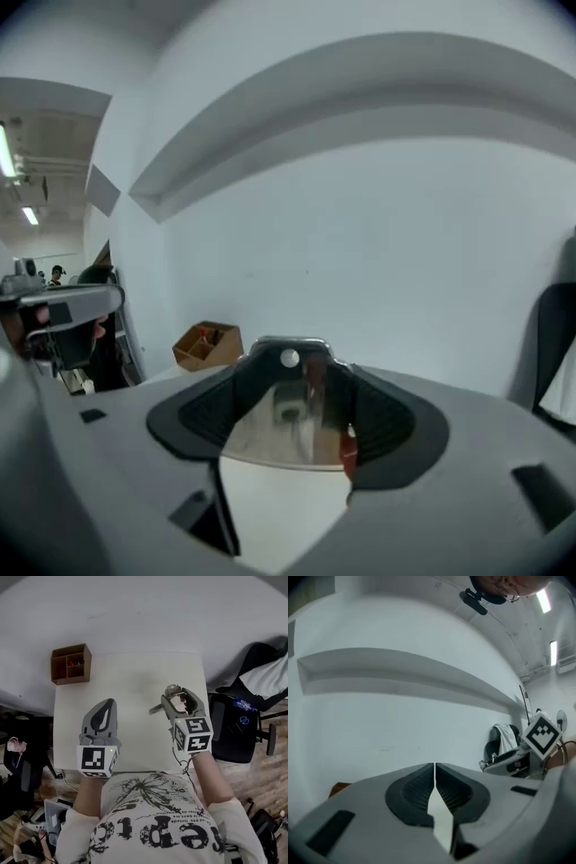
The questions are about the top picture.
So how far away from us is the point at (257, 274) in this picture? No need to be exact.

~19 in.

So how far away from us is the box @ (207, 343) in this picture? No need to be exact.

~20 in.

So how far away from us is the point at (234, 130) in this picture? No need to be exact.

~15 in.

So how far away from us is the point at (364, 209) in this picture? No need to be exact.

~13 in.

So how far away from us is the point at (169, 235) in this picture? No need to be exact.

~27 in.

